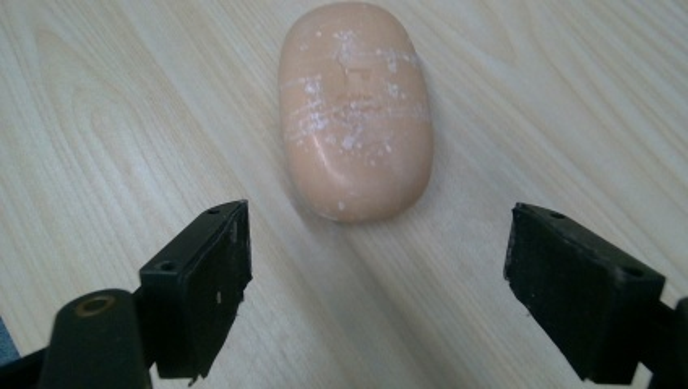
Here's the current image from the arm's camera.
10 centimetres — is the point at (557, 64) closer than that to the camera? Answer: No.
What depth would a depth sensor at the camera report for the point at (90, 65)? Answer: 16.2 centimetres.
what depth is the point at (47, 208) at Answer: 15.0 centimetres.
what depth is the point at (656, 263) at Answer: 14.2 centimetres.
Find the distance between the point at (265, 355) and the camera. Answer: 13.7 centimetres.
